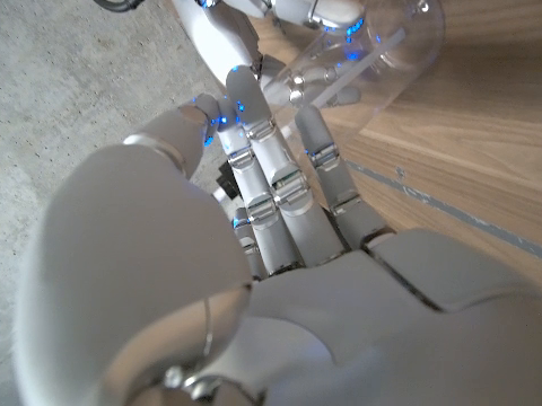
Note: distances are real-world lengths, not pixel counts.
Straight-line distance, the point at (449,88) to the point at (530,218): 5 in.
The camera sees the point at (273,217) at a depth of 5 in.
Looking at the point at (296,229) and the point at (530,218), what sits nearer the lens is the point at (296,229).
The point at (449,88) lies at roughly 8 in from the camera.
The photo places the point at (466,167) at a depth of 10 in.
